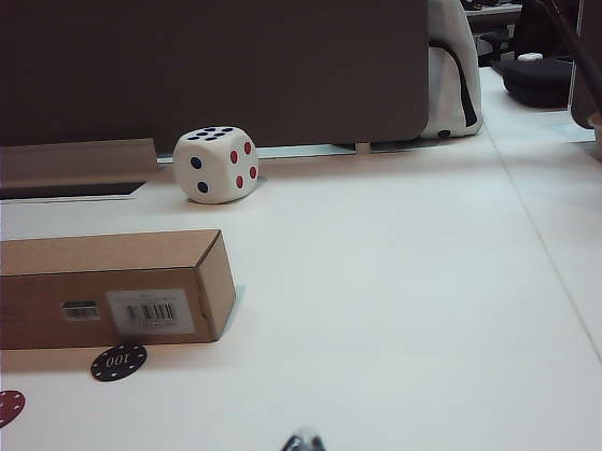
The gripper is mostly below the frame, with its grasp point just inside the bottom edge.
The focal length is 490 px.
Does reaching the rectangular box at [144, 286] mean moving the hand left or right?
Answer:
left
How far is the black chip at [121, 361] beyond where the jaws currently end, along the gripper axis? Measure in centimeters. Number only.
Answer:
20.1
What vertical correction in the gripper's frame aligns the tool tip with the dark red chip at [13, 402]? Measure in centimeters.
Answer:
down 18.4
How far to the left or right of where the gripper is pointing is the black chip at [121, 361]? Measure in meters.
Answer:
left 0.165
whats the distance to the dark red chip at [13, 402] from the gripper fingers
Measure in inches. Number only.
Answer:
13.1
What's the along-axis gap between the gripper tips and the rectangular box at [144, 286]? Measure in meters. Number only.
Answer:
0.224
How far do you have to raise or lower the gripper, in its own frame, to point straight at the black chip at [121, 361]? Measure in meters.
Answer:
down 0.181
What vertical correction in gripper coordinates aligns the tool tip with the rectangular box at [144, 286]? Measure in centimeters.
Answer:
down 13.0
